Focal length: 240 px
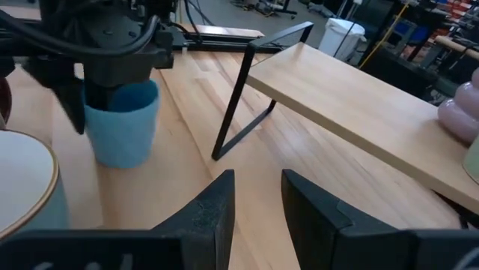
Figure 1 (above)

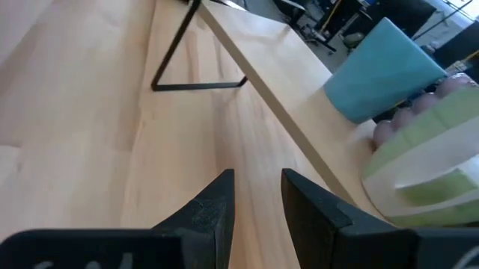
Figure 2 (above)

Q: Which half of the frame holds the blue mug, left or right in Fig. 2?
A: right
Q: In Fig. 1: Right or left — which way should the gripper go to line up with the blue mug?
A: left
